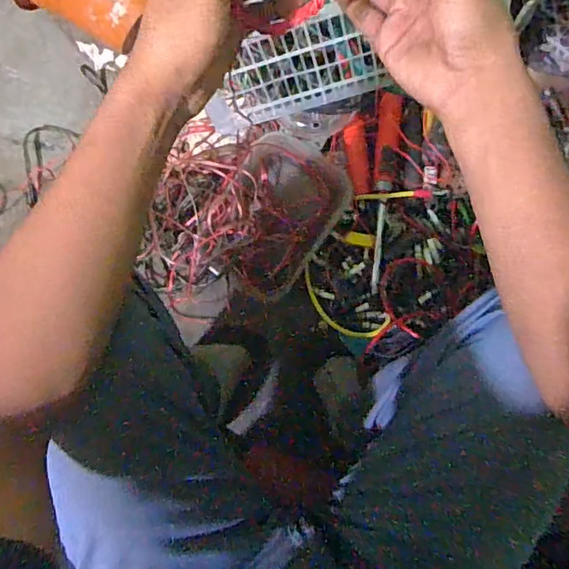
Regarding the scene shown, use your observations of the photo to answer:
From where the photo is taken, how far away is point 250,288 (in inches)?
32.80

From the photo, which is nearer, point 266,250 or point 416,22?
point 416,22

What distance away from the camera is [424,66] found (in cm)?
33.0

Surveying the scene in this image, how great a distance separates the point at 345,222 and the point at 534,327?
0.509m

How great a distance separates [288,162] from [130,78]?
53.2cm

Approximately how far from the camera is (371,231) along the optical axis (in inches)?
32.60

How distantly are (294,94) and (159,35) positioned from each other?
0.438 metres

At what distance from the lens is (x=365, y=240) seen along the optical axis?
833mm

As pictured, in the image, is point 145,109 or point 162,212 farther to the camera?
point 162,212

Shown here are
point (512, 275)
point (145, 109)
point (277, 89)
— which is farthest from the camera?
point (277, 89)

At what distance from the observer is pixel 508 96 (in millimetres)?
310

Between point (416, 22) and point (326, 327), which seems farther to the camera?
point (326, 327)

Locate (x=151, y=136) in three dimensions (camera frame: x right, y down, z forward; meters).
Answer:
(-0.088, -0.098, 0.327)

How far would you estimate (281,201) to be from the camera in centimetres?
83.1

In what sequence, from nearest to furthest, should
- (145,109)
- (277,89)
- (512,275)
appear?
(145,109)
(512,275)
(277,89)

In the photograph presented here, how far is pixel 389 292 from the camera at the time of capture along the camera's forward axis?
0.804m

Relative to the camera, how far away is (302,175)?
832 mm

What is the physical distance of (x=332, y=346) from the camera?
807 millimetres

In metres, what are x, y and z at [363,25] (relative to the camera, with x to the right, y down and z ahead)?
(0.057, -0.186, 0.357)

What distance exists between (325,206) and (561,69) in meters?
0.513

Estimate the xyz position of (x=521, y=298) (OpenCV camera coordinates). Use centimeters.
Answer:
(16.9, 1.0, 35.2)

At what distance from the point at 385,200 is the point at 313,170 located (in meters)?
0.130

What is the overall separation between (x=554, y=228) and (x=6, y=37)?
98.1cm
